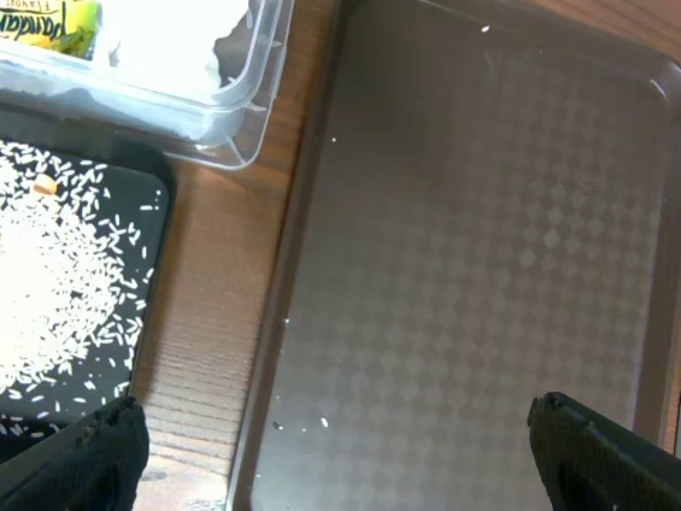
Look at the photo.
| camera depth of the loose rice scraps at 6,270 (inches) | 10.4 |
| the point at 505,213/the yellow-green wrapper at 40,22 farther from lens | point at 505,213 |
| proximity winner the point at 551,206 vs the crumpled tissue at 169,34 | crumpled tissue at 169,34 |
